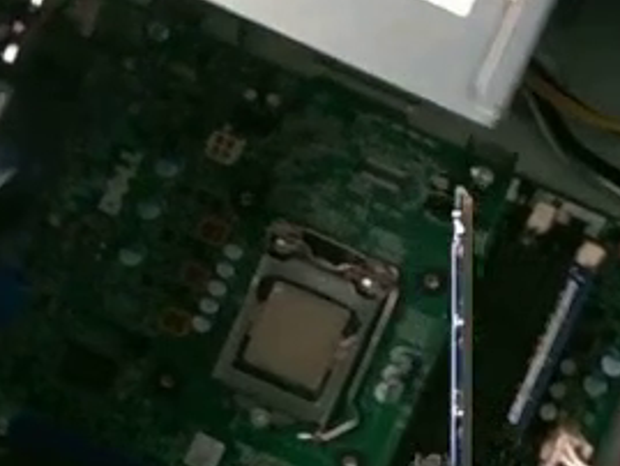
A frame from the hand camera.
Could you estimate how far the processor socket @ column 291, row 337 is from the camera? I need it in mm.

344 millimetres.

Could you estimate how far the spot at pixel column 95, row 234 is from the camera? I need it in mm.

354 millimetres.

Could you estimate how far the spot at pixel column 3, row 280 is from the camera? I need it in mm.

360 millimetres.

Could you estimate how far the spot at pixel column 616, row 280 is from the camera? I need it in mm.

333 millimetres.

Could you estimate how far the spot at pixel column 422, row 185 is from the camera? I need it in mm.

338 millimetres.

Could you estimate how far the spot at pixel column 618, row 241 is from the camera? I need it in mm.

326 millimetres.

